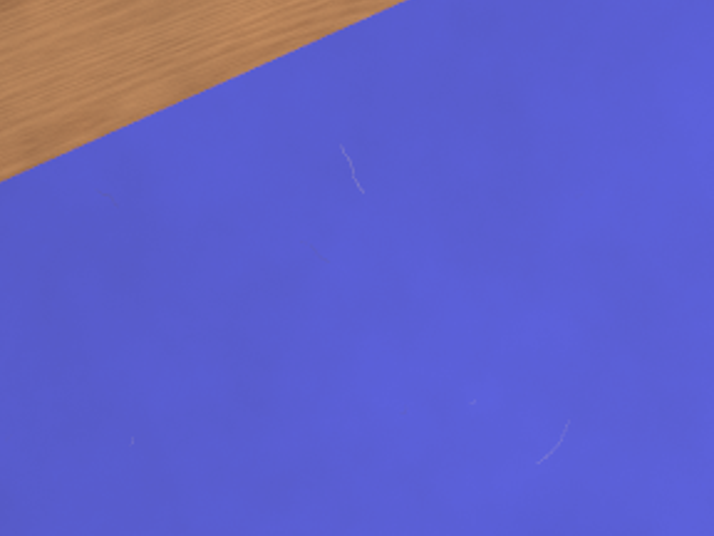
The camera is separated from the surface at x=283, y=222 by 49 cm.
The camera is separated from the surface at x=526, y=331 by 47 cm.
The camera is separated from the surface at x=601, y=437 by 47 cm.
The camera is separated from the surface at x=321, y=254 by 49 cm.
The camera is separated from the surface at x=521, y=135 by 48 cm.
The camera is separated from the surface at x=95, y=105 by 51 cm.
